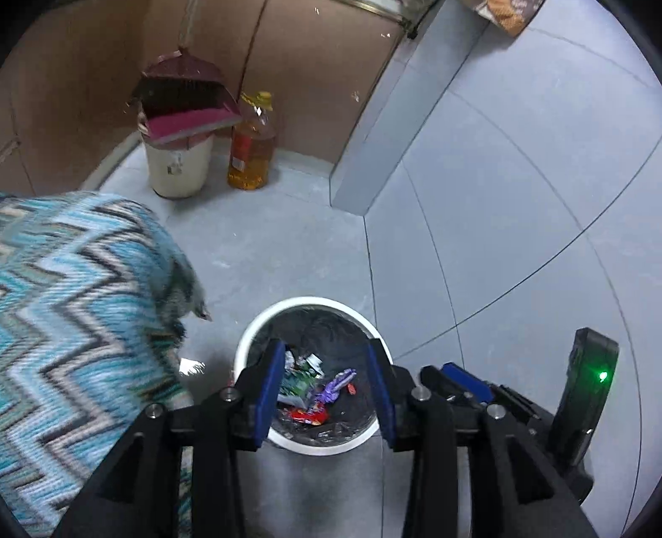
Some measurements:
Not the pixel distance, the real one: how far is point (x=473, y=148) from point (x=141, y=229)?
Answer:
Just about 60.5 centimetres.
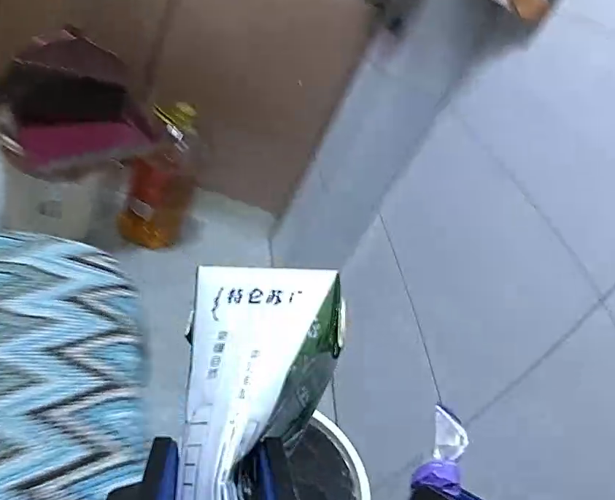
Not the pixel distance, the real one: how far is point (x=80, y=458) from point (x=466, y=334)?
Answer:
Just about 57.9 centimetres.
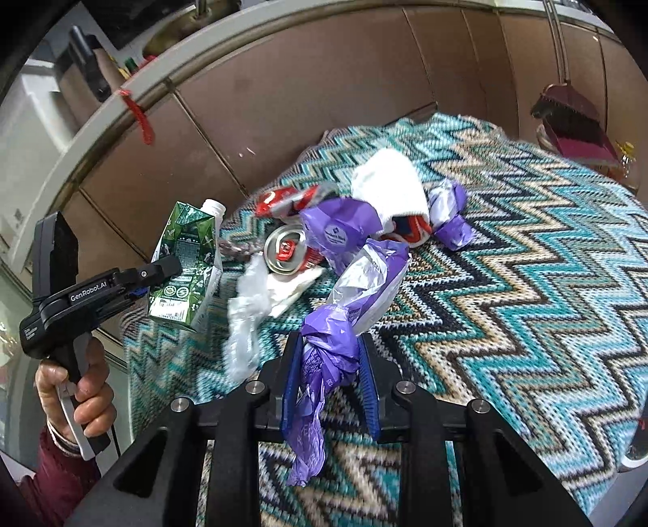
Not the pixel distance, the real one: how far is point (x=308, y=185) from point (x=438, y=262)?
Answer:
Just about 24.7 centimetres.
